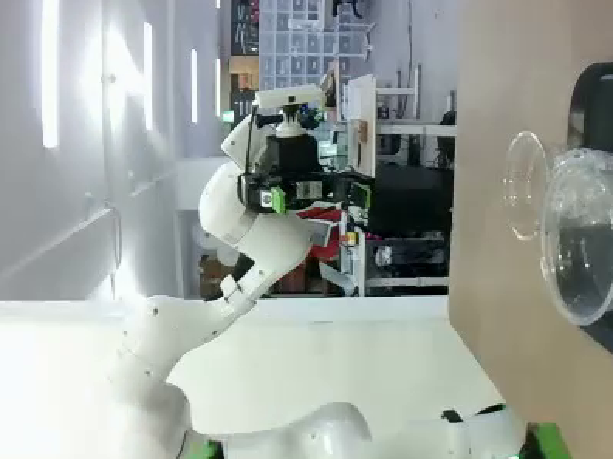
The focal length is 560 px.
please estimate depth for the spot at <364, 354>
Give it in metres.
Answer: Approx. 1.21 m.
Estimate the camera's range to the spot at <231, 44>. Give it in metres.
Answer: Approx. 5.49 m.
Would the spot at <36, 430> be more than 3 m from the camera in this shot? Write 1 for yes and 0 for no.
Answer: 0
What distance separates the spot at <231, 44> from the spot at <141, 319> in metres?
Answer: Approx. 5.19 m.
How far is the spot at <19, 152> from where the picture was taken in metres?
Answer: Approx. 1.90 m.
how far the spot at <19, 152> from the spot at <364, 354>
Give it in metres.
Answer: Approx. 1.49 m.
